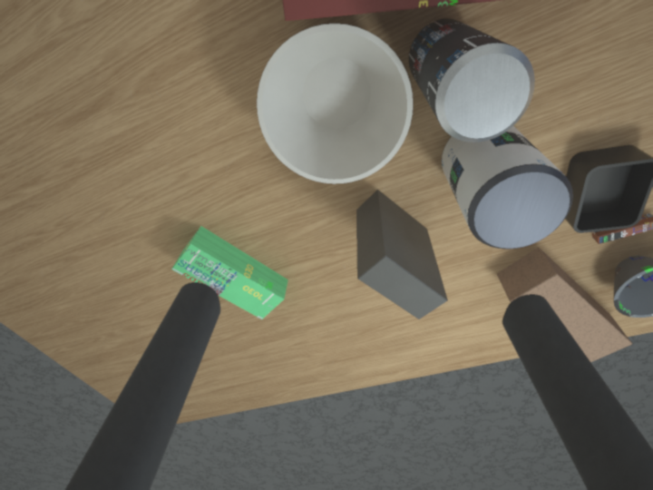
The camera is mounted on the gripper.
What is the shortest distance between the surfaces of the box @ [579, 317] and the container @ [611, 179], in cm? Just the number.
4.4
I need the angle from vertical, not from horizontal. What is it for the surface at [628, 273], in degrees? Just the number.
27
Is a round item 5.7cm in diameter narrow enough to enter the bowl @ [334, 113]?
Yep
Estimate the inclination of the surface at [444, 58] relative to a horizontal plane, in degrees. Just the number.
90
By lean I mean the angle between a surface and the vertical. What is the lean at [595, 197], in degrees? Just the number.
90
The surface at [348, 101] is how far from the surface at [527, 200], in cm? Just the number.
17.5
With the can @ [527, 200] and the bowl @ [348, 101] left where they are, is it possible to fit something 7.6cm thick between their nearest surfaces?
Nope
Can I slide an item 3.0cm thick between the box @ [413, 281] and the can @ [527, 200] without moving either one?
Yep
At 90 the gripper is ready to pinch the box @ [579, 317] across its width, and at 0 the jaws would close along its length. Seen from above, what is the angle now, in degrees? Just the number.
39
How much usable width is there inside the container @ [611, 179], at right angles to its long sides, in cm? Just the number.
5.4
